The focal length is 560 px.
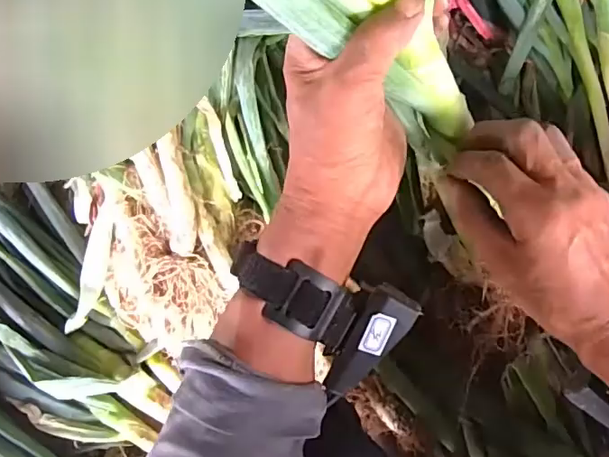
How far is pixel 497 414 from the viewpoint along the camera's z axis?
0.663m

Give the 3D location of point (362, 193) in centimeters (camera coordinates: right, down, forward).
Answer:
(3.1, -1.9, 30.3)

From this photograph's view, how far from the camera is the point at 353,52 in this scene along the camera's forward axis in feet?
0.896

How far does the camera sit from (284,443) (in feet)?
1.008

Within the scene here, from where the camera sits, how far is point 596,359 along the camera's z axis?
0.285 m

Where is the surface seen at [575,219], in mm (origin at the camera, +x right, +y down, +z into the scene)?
(146, -8, 277)

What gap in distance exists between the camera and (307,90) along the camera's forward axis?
29.0 cm

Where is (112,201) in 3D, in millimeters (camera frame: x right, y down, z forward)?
(-252, -40, 698)

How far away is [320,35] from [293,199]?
8.8 centimetres

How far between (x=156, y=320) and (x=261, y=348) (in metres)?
0.433

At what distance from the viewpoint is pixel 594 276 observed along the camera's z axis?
0.283 m

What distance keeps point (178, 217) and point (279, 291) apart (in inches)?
15.33

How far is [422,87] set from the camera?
0.320 meters

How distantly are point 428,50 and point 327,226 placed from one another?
120 mm

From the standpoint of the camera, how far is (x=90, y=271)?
2.556 ft

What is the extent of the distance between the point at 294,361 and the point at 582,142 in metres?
0.594

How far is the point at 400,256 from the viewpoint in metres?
0.772
